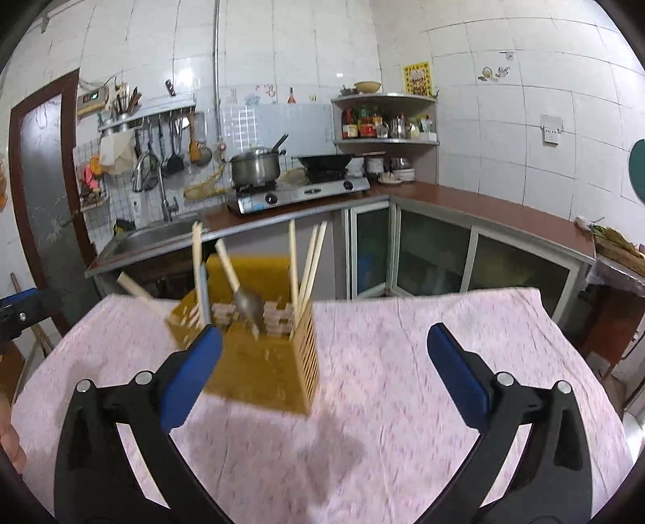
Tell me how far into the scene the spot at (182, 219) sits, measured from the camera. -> Around 117.1 centimetres.
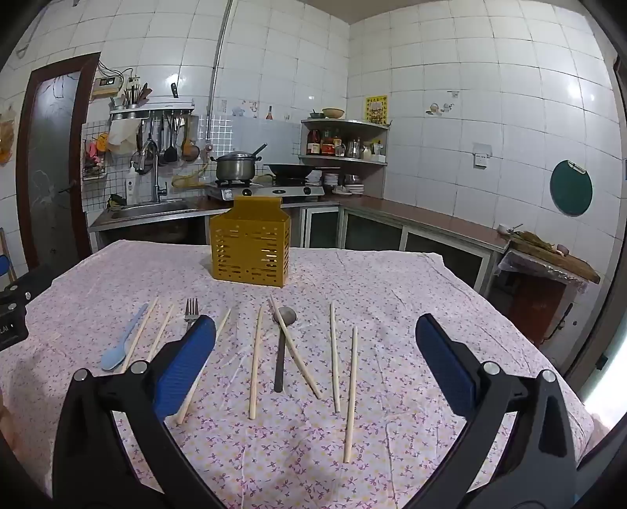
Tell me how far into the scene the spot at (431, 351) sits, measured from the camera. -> Around 8.8 centimetres.
